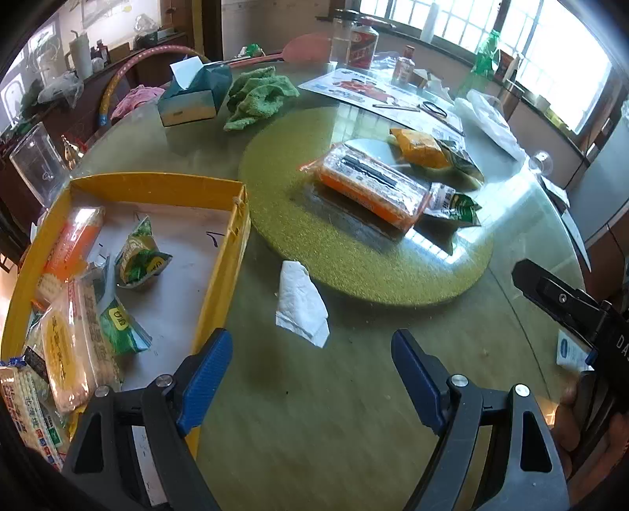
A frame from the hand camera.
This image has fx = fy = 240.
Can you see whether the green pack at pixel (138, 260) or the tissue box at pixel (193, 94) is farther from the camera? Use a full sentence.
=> Between the green pack at pixel (138, 260) and the tissue box at pixel (193, 94), the object deeper in the scene is the tissue box.
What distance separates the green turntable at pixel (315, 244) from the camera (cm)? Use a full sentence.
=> The green turntable at pixel (315, 244) lies at roughly 20.7 centimetres from the camera.
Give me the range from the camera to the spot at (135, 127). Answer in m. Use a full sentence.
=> The spot at (135, 127) has a depth from the camera of 0.271 metres.
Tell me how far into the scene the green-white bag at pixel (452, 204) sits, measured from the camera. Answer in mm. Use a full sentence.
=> Along the camera's viewing axis, the green-white bag at pixel (452, 204) is 226 millimetres out.
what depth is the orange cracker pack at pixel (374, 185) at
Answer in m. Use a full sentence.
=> Relative to the camera, the orange cracker pack at pixel (374, 185) sits at a depth of 0.209 metres.
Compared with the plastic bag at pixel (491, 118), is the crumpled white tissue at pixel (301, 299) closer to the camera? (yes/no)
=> yes
